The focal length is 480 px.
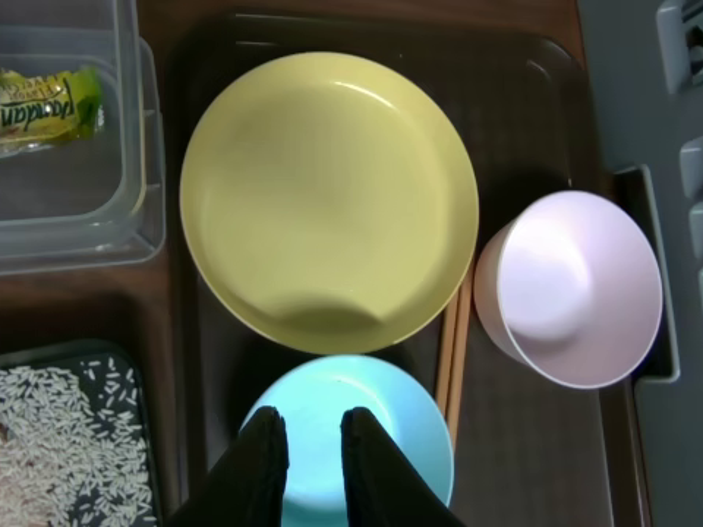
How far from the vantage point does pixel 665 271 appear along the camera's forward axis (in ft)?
1.104

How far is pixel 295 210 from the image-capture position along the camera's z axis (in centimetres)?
29.7

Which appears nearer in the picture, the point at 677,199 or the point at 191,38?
the point at 191,38

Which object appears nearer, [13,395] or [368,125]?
[13,395]

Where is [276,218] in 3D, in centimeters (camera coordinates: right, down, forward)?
(-4.7, -2.8, 29.3)

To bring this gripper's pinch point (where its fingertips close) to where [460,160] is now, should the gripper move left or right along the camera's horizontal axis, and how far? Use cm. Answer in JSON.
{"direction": "right", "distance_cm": 7.9}

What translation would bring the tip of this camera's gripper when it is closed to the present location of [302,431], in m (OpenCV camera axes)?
(-0.020, 0.066, 0.187)

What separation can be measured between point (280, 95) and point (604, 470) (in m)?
0.336

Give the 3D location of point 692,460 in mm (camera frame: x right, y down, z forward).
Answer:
(220, 128, 327)

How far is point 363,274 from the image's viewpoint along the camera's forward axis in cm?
30.6

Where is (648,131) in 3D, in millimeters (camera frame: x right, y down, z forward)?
(203, -91, 344)

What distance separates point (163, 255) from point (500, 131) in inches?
9.70

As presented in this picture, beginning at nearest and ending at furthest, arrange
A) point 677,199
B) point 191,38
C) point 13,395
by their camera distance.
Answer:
1. point 13,395
2. point 191,38
3. point 677,199

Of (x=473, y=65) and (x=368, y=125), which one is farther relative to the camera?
(x=473, y=65)

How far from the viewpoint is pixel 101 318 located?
25.9cm

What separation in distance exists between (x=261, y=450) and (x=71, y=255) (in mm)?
233

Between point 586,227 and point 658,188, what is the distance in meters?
0.062

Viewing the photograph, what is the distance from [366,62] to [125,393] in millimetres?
246

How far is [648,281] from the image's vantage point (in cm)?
31.8

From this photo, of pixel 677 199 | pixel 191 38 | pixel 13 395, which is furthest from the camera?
pixel 677 199

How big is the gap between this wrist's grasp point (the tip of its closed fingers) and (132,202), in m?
0.125

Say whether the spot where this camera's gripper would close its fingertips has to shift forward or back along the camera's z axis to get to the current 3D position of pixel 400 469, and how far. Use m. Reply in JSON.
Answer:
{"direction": "back", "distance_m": 0.025}

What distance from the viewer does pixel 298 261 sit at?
294mm

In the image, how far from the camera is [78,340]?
0.254 meters

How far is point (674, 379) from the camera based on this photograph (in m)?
0.333

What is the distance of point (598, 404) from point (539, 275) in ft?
0.335

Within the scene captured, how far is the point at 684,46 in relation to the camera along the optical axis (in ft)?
1.047
